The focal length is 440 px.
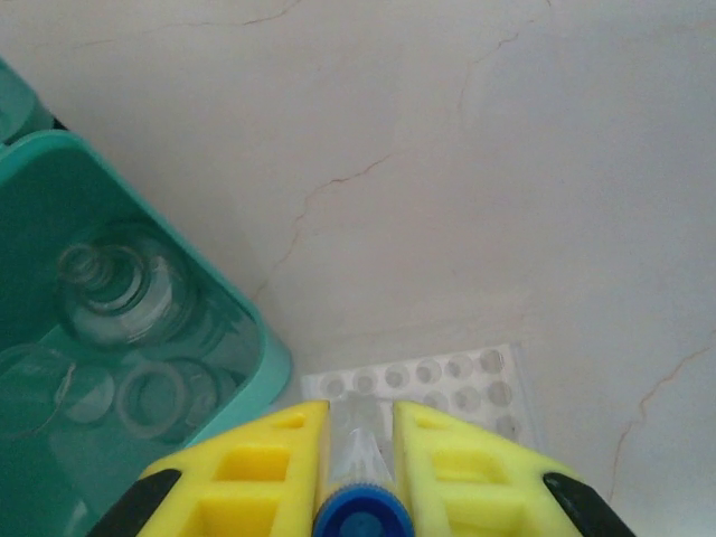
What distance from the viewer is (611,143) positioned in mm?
341

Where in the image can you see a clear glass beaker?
[113, 289]

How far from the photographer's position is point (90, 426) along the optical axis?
0.908ft

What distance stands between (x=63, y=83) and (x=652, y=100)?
48.2 cm

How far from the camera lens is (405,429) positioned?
0.077 meters

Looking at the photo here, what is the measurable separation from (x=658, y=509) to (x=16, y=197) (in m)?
0.393

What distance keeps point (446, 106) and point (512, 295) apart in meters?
0.160

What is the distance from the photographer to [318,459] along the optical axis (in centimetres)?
6.8

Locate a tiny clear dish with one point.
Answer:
[158,394]

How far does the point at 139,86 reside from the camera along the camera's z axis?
1.172 feet

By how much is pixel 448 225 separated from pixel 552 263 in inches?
3.07

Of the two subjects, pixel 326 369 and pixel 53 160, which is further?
pixel 326 369

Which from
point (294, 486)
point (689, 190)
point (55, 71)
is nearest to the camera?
point (294, 486)

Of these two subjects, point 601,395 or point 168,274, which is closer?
point 168,274

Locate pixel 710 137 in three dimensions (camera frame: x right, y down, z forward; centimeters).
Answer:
(27.9, -10.3, 34.2)

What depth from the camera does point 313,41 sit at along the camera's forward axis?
37.1 centimetres

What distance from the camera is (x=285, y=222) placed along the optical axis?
0.321 meters

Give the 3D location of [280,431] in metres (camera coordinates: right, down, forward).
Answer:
(-0.013, 0.029, 0.077)

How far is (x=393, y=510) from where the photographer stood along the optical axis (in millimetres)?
61
